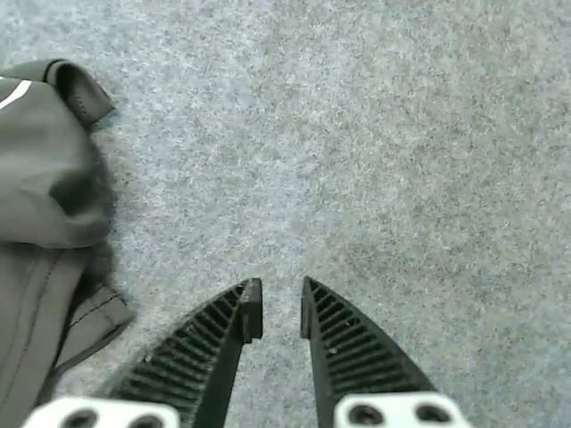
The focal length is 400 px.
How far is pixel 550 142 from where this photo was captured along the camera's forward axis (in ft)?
0.65

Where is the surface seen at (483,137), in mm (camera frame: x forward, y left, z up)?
(195, -99, 35)

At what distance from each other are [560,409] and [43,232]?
0.24m

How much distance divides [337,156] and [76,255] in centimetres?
12.0

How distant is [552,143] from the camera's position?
198mm

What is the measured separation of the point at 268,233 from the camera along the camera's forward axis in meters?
0.18

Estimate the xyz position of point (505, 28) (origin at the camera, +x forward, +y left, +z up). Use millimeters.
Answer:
(198, -112, 89)

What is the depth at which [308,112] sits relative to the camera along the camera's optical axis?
189mm

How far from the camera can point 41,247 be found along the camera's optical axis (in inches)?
6.25

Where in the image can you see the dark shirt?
(40, 205)

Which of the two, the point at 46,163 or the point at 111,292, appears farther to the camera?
the point at 111,292

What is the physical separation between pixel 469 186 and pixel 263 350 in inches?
4.86

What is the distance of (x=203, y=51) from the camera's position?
7.32 inches

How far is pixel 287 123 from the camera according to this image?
0.19 m

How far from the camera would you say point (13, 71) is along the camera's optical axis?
16.9 cm

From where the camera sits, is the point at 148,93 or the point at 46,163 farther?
the point at 148,93

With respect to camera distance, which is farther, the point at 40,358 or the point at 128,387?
the point at 40,358

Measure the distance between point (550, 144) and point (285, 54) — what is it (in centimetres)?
13.5
